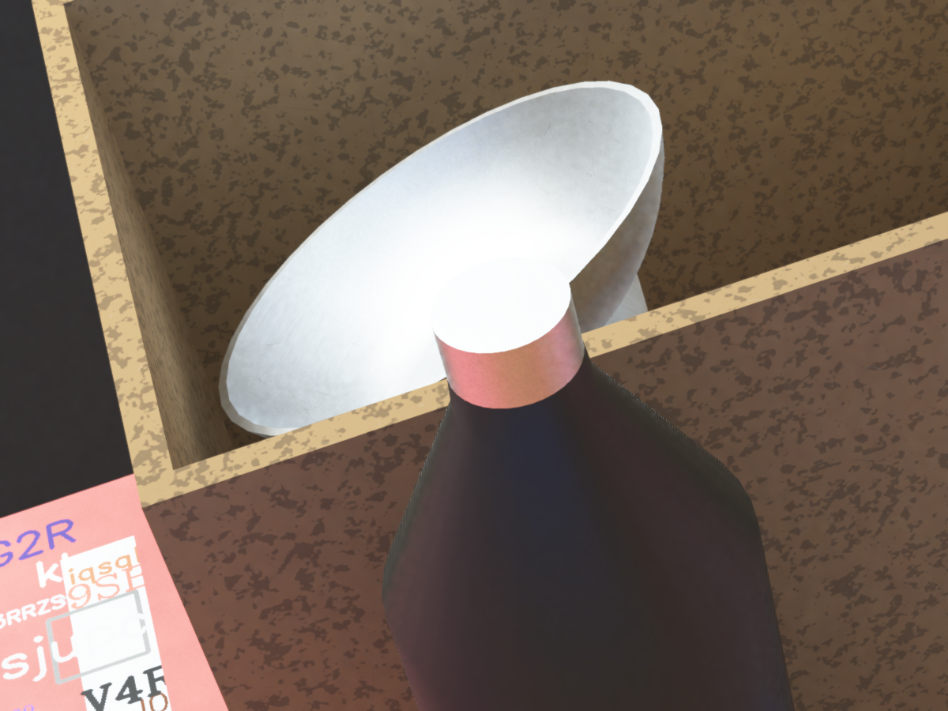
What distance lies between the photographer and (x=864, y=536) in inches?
27.63

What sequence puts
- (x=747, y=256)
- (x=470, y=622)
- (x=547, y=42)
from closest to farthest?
(x=470, y=622) → (x=547, y=42) → (x=747, y=256)

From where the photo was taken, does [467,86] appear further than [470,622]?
Yes

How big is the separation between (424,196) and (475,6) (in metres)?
0.075

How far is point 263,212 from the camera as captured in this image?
89.0 centimetres

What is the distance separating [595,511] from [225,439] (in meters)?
0.408

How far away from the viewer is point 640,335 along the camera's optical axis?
2.092 ft

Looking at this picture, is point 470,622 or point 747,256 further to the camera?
point 747,256

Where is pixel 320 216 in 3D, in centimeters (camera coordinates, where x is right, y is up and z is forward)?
(-5.6, 5.0, 89.7)

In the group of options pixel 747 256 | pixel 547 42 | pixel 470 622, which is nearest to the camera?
pixel 470 622

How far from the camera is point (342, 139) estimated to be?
34.61 inches

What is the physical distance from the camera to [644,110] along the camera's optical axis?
0.757 meters

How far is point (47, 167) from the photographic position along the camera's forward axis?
50.50 inches

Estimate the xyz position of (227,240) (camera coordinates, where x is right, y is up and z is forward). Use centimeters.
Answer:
(-8.9, 4.1, 89.4)

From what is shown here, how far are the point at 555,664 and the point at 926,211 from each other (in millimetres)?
479

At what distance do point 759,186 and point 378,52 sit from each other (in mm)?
167

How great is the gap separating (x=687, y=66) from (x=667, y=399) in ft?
0.896

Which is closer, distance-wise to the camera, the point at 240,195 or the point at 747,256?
the point at 240,195

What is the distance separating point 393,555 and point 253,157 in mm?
333

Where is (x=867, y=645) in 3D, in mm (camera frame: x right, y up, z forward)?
(116, -86, 731)

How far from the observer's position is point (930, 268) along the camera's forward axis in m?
0.645

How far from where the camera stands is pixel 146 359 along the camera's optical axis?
0.673 meters

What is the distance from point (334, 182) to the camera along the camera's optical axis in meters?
0.890
